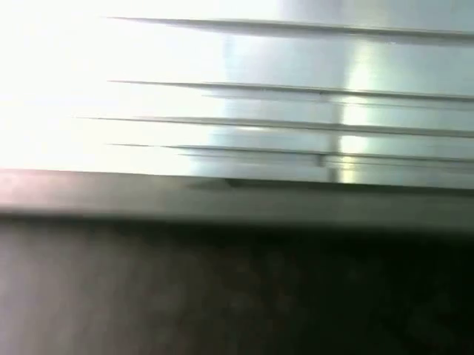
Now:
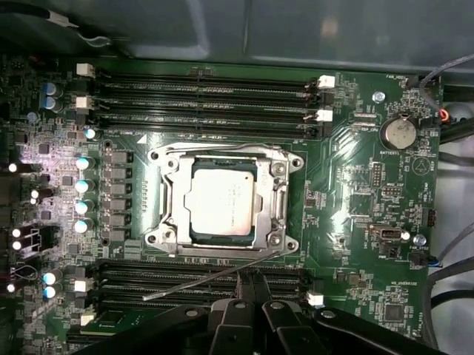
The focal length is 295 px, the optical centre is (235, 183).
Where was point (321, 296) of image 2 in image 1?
out of view
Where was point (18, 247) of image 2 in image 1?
out of view
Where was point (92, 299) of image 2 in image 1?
out of view
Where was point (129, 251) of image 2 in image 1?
out of view
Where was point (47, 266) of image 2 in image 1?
out of view
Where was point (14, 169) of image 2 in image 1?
out of view
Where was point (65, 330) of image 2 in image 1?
out of view
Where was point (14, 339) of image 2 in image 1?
out of view
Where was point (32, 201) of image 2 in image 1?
out of view
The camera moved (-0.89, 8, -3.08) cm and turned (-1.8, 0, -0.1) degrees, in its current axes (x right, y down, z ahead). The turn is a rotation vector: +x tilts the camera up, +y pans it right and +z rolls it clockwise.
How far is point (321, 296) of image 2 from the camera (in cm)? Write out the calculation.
In image 1: out of view, so can't triangulate
Estimated depth ~ 18.1 cm
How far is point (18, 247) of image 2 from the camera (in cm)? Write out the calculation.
In image 1: out of view, so can't triangulate
Estimated depth ~ 18.6 cm
